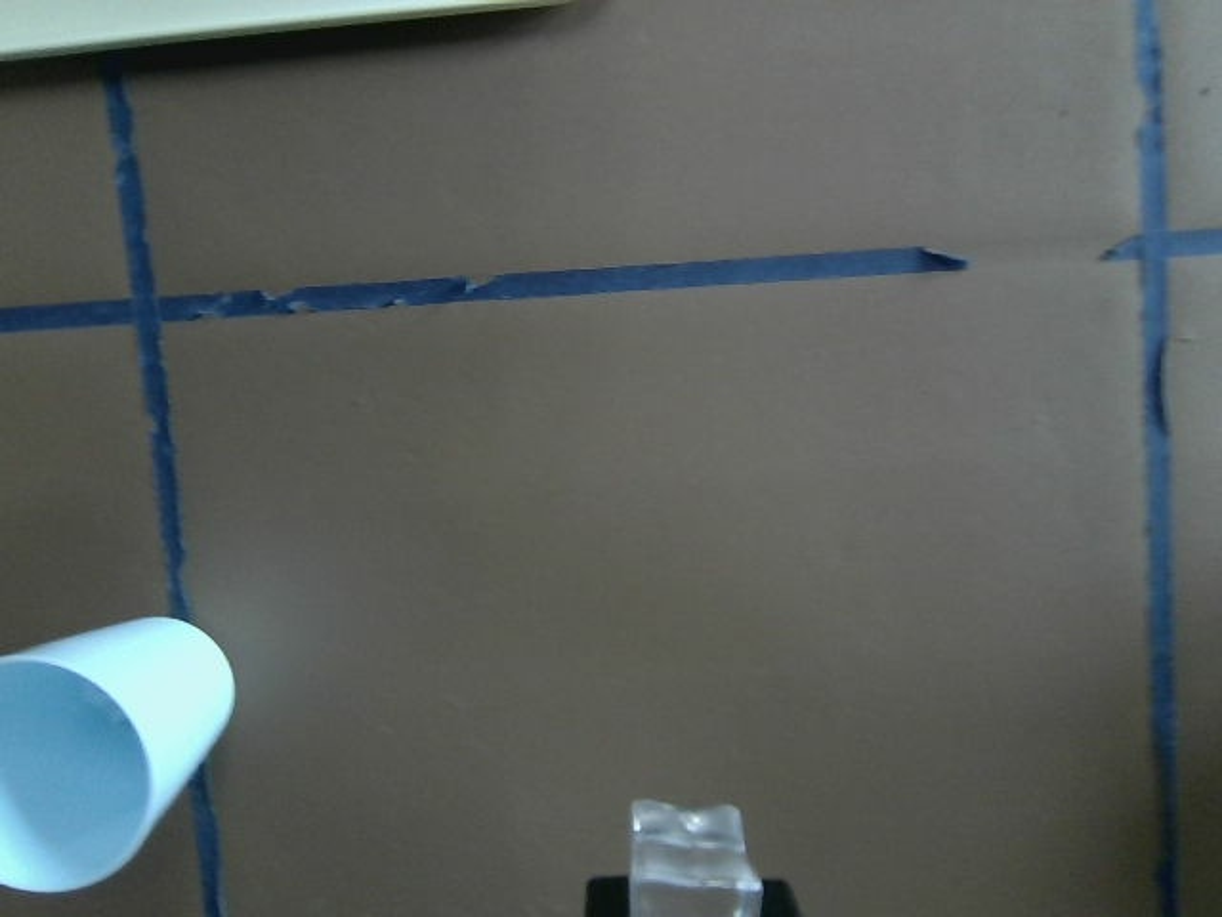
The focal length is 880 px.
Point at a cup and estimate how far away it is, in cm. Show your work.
Location: (73, 831)
Edges: (117, 625), (117, 870)
Size in the image = 870 - 625 = 245 px
Real size ≈ 8.6 cm
Depth = focal length * real size / size in the image = 880 * 8.6 / 245 = 30.9 cm
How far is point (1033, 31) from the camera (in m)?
0.335
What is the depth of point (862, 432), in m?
0.349
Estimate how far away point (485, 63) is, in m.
0.336
